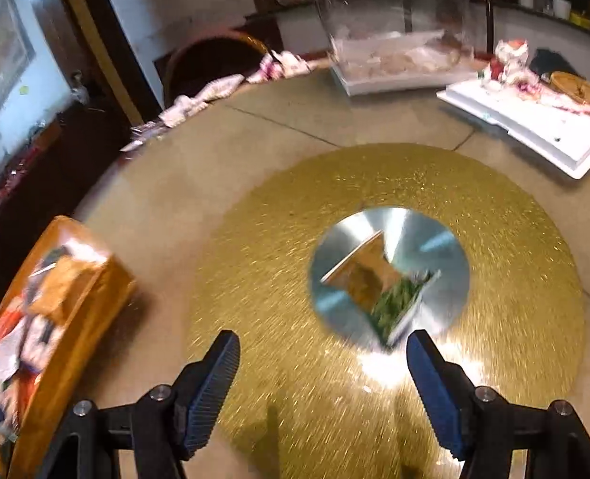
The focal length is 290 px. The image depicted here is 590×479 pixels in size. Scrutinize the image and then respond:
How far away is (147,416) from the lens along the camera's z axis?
0.060 meters

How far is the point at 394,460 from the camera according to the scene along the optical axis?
0.122 metres

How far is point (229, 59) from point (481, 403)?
1.628 m

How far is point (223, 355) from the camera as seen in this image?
9.5cm

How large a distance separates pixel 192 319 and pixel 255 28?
1442mm

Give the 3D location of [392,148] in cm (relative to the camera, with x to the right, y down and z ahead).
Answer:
(10.1, -9.7, 28.6)

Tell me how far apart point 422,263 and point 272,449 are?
0.160m

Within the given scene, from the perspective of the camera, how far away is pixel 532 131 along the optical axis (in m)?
0.235

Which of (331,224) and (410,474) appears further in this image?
(331,224)

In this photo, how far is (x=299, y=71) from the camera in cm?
54.7

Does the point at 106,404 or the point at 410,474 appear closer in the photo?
the point at 410,474

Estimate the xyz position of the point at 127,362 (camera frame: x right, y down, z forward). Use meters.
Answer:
(-0.166, 0.114, 0.231)

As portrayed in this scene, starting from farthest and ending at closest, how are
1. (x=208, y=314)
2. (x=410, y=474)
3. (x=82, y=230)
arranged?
(x=82, y=230), (x=208, y=314), (x=410, y=474)

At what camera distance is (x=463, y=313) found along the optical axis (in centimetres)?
16.3

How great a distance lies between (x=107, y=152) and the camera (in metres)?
1.124

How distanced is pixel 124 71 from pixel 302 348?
5.429 ft

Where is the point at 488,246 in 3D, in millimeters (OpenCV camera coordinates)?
(147, 3, 187)

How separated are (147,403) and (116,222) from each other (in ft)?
1.294

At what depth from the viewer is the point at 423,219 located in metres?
0.214

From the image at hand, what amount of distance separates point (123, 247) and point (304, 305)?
0.274 meters

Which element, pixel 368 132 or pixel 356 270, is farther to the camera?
pixel 368 132

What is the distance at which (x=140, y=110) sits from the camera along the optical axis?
4.442 feet

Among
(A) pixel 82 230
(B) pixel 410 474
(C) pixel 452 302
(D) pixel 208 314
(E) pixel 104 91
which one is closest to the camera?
(B) pixel 410 474
